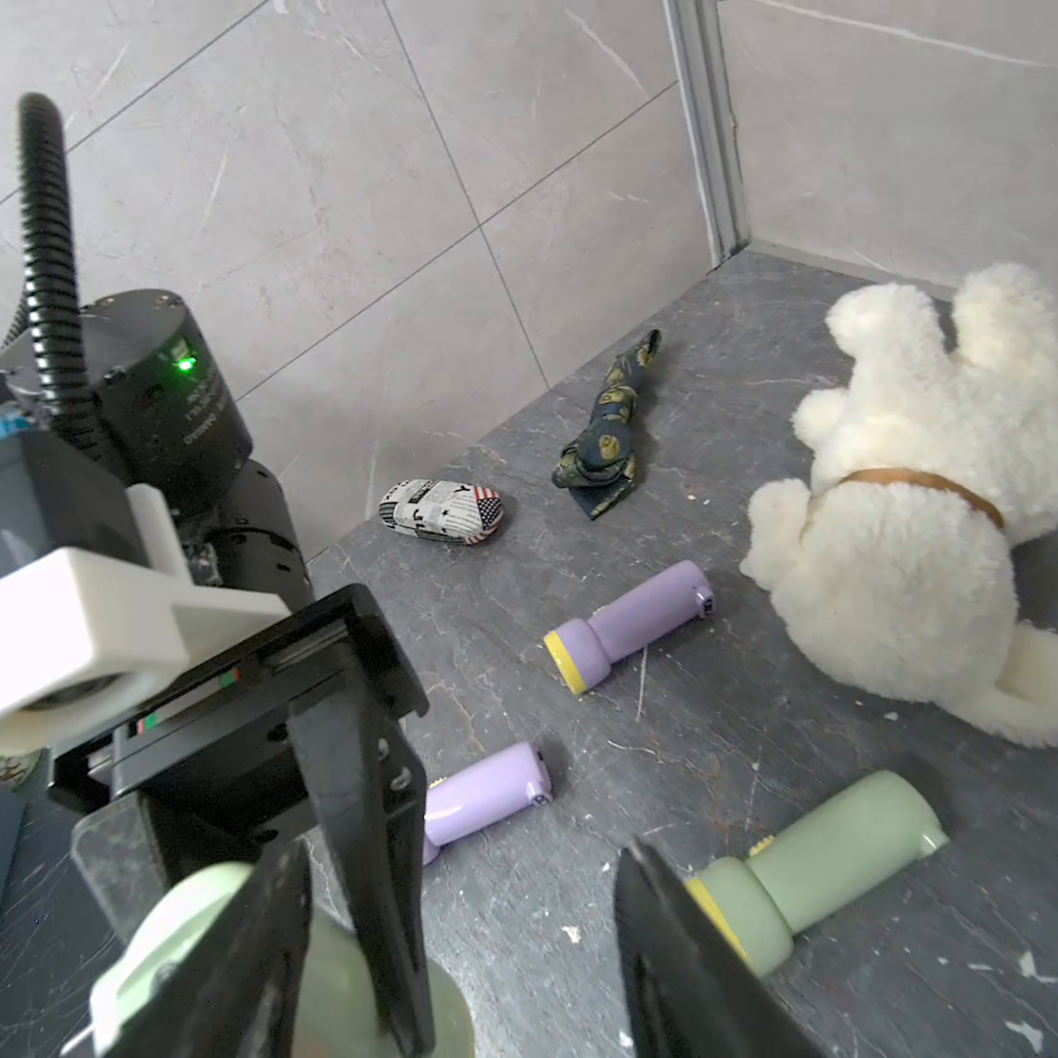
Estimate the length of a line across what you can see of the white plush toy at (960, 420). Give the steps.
Actual size: about 23.5 cm
Edges: (907, 699), (989, 268)
Apparent size = sqrt((989 - 907)^2 + (699 - 268)^2) = 439 px
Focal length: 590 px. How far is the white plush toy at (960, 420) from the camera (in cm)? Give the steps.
Depth = focal length * actual size / apparent size = 590 * 23.5 / 439 = 31.6 cm
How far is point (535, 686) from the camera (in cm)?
46.4
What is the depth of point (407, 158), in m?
0.616
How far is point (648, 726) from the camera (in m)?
0.400
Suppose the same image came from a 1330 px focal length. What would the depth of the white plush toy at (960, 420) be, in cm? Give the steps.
Depth = focal length * actual size / apparent size = 1330 * 23.5 / 439 = 71.2 cm
